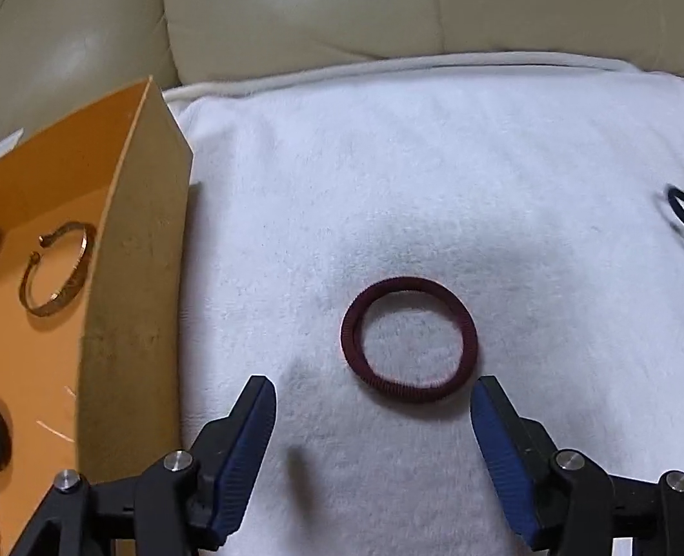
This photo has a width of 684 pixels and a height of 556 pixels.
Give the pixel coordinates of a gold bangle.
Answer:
(59, 269)

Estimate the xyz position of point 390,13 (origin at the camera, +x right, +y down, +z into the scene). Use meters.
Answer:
(0.035, -0.214, 0.267)

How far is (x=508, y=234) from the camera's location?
0.545ft

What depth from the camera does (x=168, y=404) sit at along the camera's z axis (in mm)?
136

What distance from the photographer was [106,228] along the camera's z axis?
4.72 inches

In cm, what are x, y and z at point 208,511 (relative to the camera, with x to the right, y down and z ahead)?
(-2.8, 4.7, 6.7)

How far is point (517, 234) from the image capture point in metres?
0.165

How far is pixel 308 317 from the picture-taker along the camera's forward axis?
0.514ft

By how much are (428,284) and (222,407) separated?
94 millimetres

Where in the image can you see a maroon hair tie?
(410,341)

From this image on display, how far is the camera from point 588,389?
122mm

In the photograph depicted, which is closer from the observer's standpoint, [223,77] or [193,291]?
[193,291]

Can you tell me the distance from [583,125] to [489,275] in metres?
0.155

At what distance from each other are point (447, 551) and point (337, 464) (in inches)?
1.90

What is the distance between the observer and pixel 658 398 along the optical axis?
11.3cm

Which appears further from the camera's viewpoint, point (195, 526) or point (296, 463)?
point (296, 463)

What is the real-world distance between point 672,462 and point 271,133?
10.92 inches

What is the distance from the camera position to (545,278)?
15.1 cm

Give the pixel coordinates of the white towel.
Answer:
[500,175]
